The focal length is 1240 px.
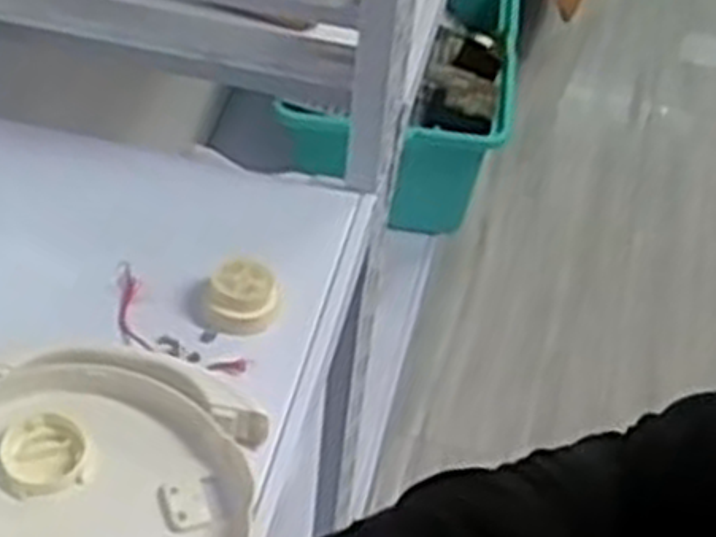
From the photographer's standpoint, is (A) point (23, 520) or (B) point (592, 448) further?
(A) point (23, 520)

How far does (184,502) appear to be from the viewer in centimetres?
70.2

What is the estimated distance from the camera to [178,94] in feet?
3.470

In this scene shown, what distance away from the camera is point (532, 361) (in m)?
2.147

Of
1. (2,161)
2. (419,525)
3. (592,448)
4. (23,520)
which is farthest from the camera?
(2,161)

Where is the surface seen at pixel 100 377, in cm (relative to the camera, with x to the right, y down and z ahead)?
(-15.6, 6.6, 74.2)

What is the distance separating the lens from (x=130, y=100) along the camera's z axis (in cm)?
106.9

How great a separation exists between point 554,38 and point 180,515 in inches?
82.12

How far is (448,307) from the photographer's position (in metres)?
2.045

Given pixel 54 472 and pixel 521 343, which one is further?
pixel 521 343

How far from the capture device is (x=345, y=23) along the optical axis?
2.902 feet

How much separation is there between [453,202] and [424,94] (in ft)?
0.609

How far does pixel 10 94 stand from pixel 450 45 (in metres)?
1.005

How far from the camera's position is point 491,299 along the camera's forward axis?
209.8cm

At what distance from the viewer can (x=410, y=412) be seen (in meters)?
2.018

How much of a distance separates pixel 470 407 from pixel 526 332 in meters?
0.169

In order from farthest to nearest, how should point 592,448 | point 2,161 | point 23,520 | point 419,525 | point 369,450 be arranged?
point 369,450, point 2,161, point 23,520, point 592,448, point 419,525

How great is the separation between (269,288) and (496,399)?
1367 mm

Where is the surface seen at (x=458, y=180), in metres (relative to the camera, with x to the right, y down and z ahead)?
(0.153, -0.136, 1.937)

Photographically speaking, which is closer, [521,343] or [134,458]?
[134,458]

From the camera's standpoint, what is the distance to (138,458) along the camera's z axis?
2.401 feet

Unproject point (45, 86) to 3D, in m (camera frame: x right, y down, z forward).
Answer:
(-0.272, -0.159, 1.065)

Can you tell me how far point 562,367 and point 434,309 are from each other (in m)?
0.286
